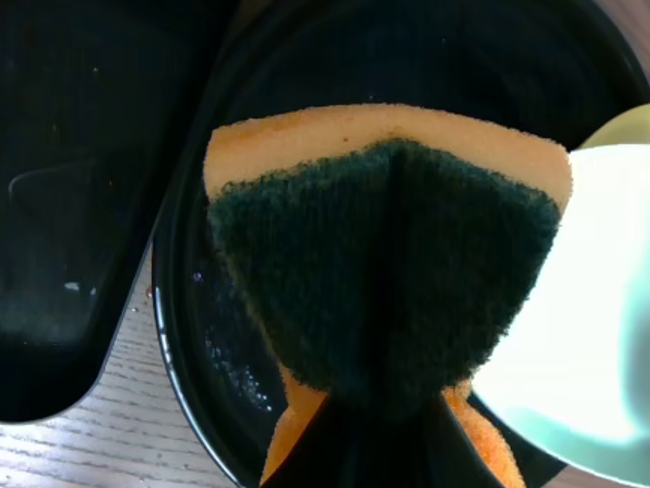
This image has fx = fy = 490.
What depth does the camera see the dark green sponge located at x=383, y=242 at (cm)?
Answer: 7.0 centimetres
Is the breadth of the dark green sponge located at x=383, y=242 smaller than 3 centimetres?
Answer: no
